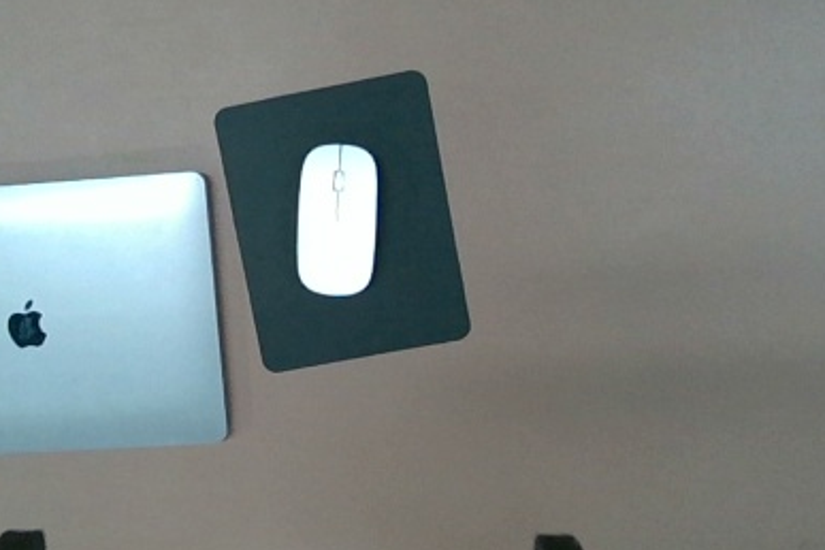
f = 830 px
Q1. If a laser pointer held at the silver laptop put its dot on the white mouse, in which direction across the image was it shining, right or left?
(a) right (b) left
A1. a

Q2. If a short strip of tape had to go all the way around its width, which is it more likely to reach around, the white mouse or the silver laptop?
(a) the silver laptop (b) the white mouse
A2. b

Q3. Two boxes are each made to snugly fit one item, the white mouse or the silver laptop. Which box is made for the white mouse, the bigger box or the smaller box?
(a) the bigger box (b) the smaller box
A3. b

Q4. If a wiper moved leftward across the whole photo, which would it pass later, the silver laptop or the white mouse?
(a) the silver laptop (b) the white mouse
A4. a

